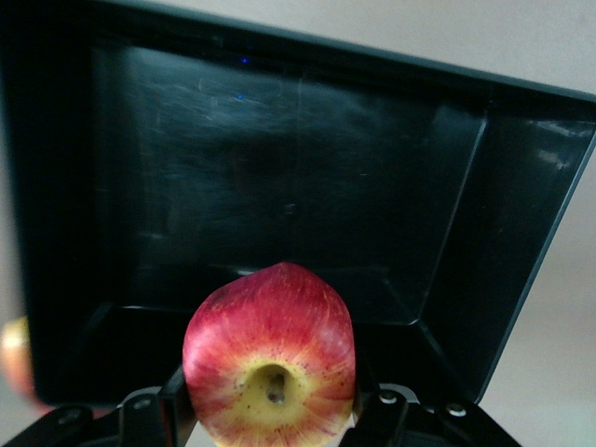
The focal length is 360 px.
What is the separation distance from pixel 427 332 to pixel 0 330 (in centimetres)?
39.2

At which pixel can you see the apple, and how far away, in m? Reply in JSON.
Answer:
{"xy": [270, 368], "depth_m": 0.130}

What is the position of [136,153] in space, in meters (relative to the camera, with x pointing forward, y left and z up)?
(0.275, 0.126, 0.057)

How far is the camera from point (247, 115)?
275mm

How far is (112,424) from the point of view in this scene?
0.347ft

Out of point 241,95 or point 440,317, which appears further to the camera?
point 440,317

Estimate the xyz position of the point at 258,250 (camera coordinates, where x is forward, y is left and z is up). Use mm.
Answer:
(319, 37, -20)

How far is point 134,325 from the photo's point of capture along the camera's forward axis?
12.06 inches

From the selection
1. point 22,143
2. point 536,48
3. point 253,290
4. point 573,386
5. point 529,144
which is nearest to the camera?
point 253,290

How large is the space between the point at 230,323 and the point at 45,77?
180 mm

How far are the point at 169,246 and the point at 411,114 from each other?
0.229 meters

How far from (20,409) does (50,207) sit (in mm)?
261

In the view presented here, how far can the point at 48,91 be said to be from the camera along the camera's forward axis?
0.203m

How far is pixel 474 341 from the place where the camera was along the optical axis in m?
0.289

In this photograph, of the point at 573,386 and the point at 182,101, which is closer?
the point at 182,101

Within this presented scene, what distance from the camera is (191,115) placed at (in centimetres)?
27.0

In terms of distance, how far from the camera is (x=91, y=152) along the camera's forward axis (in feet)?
0.863

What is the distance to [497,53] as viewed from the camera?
28.4 cm
